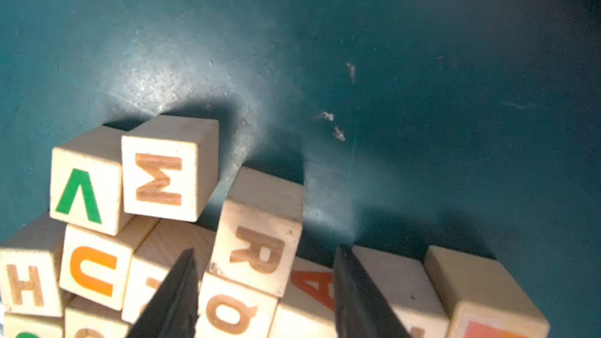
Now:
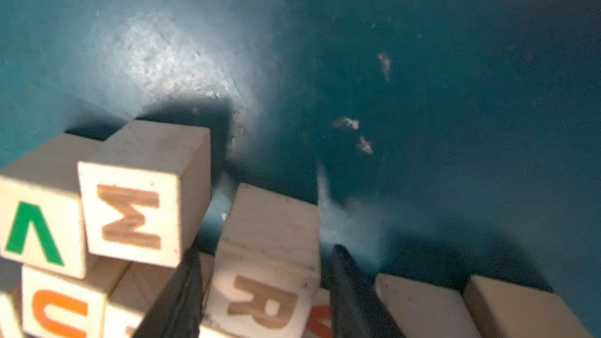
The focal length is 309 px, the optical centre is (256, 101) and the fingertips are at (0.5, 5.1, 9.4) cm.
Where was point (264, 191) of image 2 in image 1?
[261, 173]
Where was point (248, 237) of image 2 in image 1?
[247, 198]
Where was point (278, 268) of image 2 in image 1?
[269, 219]
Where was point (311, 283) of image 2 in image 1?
[294, 231]
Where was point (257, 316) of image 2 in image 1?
[253, 262]
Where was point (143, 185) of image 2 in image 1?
[170, 152]
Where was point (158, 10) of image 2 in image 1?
[183, 30]
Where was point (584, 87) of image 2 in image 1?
[496, 87]
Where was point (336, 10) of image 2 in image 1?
[314, 30]
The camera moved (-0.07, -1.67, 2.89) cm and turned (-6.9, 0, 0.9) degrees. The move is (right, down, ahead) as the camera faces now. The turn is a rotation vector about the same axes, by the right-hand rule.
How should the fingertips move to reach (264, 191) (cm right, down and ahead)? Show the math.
Match in image 1: (261, 173)
Lens distortion: small
With the camera's turn undone = (261, 173) rotated by (6.9, 0, -0.9) degrees = (262, 135)
Shift in y = 135 - 191 = -56 px
Pixels from centre = 135 - 101 = 34 px
Depth = (focal length · move down - pixels from centre · move ahead) / shift = (309 · (-1.67) - 34 · 2.89) / (-56) = (-516.03 - 98.26) / (-56) = -614.29 / (-56) = 11.0 cm
Right of the camera ≈ 0.3 cm
Down from the camera ≈ 3.0 cm
Offset = (right, down, depth) - fingertips = (0.3, 3.0, 11.0) - (0.5, 5.1, 9.4) = (-0.2, -2.1, 1.6) cm
Is that point where the fingertips would close? no
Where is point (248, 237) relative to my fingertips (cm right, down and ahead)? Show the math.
Match in image 1: (247, 198)
Lens distortion: small
With the camera's turn undone = (247, 198) rotated by (6.9, 0, -0.9) degrees = (248, 159)
Shift in y = 159 - 237 = -78 px
Pixels from centre = 159 - 101 = 58 px
Depth = (focal length · move down - pixels from centre · move ahead) / shift = (309 · (-1.67) - 58 · 2.89) / (-78) = (-516.03 - 167.62) / (-78) = -683.65 / (-78) = 8.8 cm
Right of the camera ≈ -0.2 cm
Down from the camera ≈ 3.6 cm
Offset = (right, down, depth) - fingertips = (-0.2, 3.6, 8.8) - (0.5, 5.1, 9.4) = (-0.7, -1.5, -0.6) cm
Is that point where the fingertips would close? maybe
